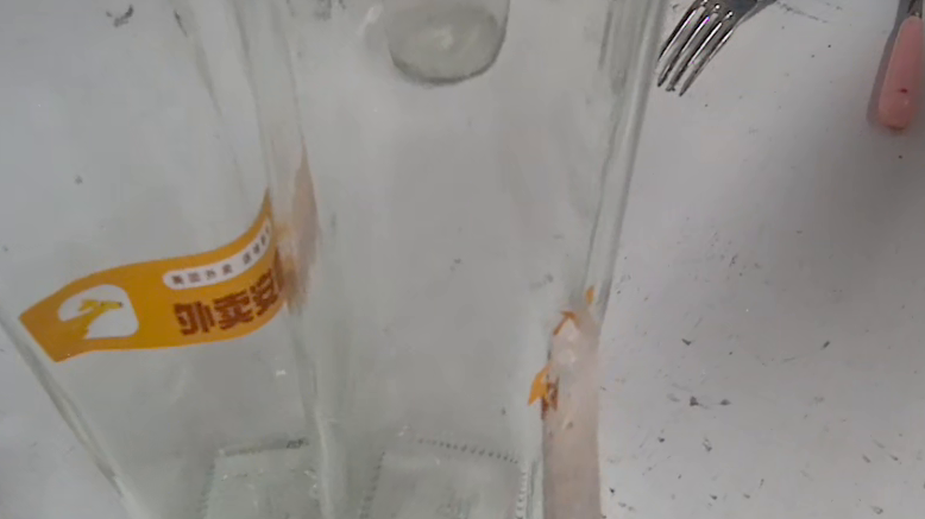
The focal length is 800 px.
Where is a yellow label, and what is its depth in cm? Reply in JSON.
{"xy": [205, 296], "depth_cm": 14.7}
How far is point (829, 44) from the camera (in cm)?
40.6
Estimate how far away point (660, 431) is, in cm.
25.8
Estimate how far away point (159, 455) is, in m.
0.175
